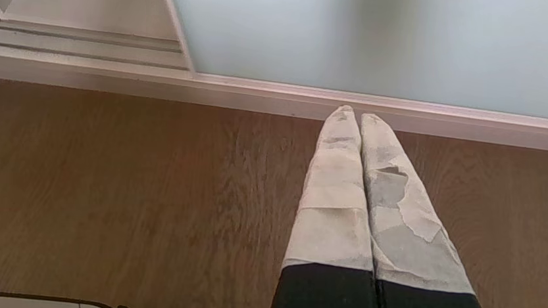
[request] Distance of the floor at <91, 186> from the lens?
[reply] 827 mm
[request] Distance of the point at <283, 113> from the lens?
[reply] 887 mm
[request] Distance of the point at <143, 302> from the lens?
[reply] 729 mm
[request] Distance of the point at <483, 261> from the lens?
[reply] 749 mm
